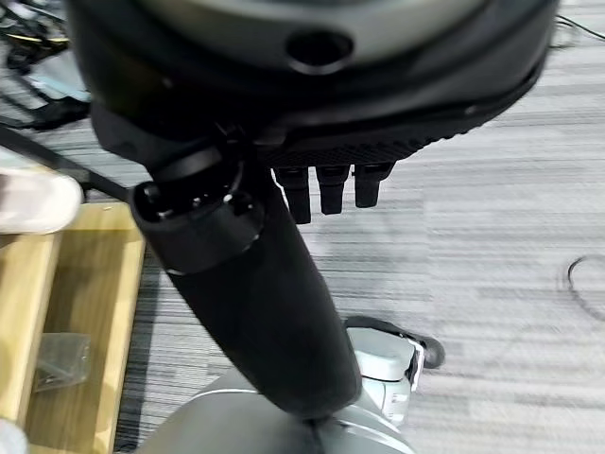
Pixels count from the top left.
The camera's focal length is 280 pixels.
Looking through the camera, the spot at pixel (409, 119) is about 52 millimeters away.
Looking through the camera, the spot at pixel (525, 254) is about 545 millimeters away.
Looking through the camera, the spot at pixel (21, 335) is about 360 millimeters away.
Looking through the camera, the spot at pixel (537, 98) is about 620 millimeters away.
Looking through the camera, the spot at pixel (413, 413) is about 512 millimeters away.
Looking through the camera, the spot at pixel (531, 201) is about 568 millimeters away.
